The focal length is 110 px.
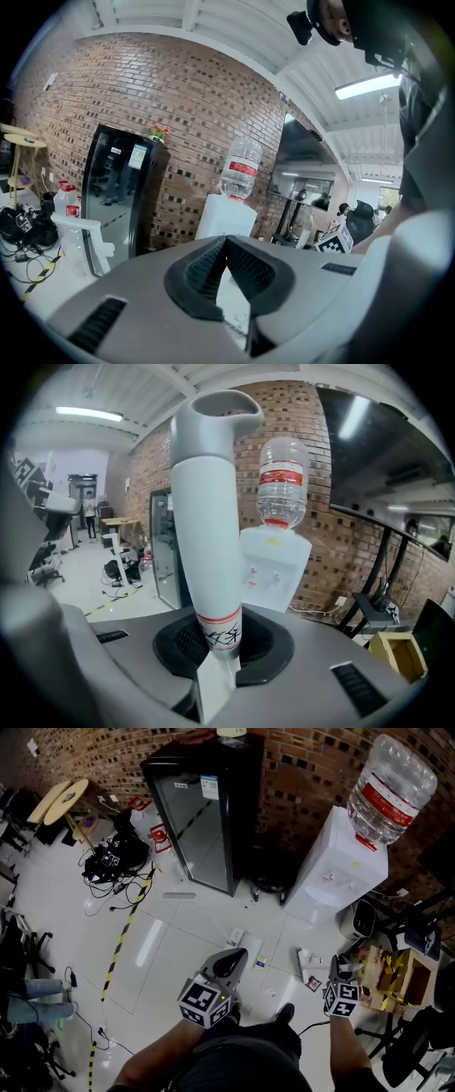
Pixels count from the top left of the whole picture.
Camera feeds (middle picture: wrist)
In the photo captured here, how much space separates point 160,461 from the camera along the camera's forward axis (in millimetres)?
1165

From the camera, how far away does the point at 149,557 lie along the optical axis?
2.956ft

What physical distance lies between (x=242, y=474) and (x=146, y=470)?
1756 millimetres

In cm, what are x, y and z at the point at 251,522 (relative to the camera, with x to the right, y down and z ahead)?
(19.0, -19.3, 84.6)

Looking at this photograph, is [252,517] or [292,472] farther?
[252,517]

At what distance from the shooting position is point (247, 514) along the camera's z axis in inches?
33.17

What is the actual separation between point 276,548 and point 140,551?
1884 mm

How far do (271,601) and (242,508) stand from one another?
0.700 metres

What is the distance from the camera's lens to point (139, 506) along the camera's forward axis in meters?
1.624

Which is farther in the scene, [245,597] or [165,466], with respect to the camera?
[165,466]

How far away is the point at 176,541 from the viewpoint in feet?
2.141

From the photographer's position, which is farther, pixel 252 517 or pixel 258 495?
pixel 252 517

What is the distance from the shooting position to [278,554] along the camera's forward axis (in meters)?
0.417

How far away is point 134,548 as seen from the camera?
1.963 meters

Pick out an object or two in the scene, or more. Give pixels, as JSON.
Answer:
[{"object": "white handle", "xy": [213, 631]}]

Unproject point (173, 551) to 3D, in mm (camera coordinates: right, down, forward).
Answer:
(-360, 37, 682)

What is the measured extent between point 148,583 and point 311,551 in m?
1.564

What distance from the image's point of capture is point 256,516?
0.817 meters
